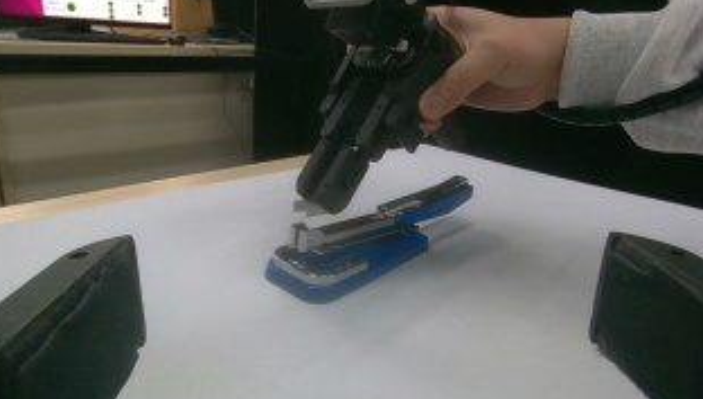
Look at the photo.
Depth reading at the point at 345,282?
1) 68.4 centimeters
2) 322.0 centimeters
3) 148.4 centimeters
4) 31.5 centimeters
4
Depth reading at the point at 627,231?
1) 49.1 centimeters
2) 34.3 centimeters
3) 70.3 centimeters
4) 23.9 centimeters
1
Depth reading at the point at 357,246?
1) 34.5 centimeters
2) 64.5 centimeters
1
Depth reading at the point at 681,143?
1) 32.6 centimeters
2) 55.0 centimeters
1
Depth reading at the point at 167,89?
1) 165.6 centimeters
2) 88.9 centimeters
1
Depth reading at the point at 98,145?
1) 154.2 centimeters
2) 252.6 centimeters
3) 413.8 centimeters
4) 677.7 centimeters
1
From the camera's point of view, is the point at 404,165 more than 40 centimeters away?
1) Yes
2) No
1
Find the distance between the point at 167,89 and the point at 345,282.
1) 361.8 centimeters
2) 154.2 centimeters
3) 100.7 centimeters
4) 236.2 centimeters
2
